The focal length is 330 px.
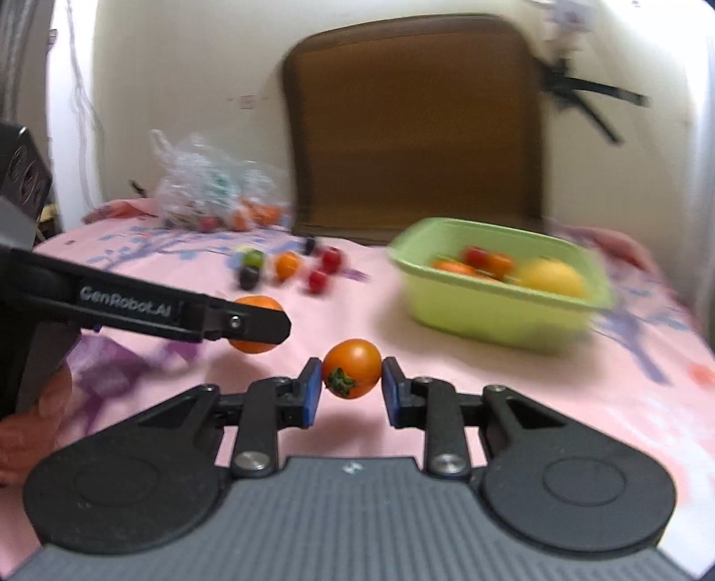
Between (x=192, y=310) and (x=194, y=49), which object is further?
(x=194, y=49)

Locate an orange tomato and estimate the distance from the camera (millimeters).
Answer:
[351, 374], 134 millimeters

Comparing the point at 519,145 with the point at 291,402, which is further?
the point at 519,145

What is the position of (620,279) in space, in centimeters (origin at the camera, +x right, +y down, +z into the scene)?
(36.2, -1.1, 34.2)

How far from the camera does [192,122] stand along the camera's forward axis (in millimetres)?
541

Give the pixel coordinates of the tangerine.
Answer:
[257,347]

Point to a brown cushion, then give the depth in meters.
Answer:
[412,125], 0.418 meters

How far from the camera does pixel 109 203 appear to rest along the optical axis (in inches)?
23.96

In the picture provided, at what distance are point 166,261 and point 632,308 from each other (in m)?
0.564

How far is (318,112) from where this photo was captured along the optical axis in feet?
1.496

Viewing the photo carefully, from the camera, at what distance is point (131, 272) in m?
0.343

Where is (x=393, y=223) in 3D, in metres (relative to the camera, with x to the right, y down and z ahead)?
(0.059, -0.093, 0.475)

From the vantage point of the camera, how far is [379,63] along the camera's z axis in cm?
39.1

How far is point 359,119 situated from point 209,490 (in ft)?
1.589

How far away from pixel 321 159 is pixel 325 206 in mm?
76

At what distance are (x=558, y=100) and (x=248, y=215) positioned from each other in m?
0.498

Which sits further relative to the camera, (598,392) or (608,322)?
(608,322)

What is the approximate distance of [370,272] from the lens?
0.337 metres

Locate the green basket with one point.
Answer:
[482, 309]

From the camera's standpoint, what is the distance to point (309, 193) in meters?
0.523

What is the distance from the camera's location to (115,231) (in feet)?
1.702
